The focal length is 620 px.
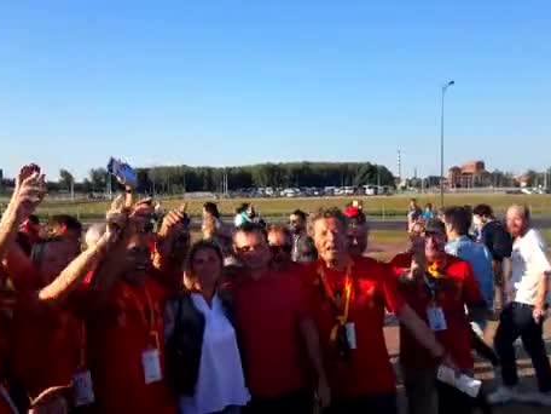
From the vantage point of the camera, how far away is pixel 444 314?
4768 millimetres

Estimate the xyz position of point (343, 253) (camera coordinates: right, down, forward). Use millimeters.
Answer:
(424, 290, 3896)

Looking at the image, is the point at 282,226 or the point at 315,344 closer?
the point at 315,344

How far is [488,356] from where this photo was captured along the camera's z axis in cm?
562

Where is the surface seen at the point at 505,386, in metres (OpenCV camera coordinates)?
(2.34, 1.83, 6.45)

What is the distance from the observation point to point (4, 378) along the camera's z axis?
259 centimetres

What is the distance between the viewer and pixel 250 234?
4040 mm

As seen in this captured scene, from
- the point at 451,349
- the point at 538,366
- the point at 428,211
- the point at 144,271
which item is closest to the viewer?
the point at 144,271

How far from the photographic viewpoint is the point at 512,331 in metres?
6.39

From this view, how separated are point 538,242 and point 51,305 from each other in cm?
510

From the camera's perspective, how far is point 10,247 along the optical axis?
2.90 meters

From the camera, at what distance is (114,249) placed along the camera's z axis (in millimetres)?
3054

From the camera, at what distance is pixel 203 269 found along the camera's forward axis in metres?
3.59

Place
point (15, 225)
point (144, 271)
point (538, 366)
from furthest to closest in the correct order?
point (538, 366)
point (144, 271)
point (15, 225)

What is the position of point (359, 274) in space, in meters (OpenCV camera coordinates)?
(0.52, 0.42, 3.91)

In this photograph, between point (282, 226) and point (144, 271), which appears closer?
point (144, 271)

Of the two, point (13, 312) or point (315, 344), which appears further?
point (315, 344)

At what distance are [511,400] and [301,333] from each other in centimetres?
359

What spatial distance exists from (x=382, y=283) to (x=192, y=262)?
119 cm

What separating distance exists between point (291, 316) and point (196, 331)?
2.13 ft

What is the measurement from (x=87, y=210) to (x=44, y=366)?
53.5m

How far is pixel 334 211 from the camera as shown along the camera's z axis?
3999 mm

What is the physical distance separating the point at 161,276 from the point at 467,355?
8.28 ft
